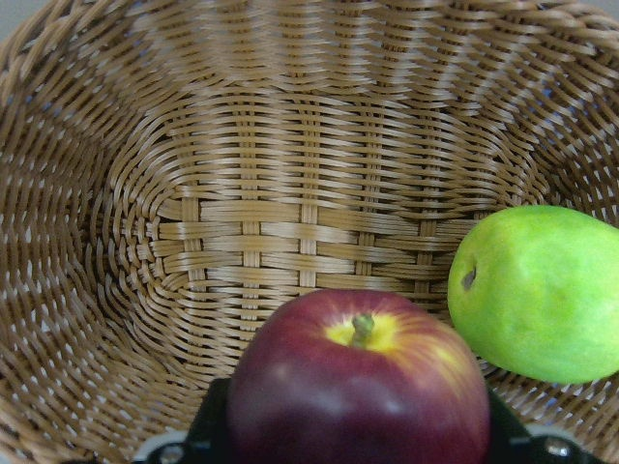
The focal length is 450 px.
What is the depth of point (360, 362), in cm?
13.2
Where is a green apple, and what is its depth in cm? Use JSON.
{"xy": [537, 291], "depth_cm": 17.9}
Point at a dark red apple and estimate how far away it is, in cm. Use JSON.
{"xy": [358, 388], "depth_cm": 12.8}
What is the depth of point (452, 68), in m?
0.228
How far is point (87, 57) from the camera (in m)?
0.189
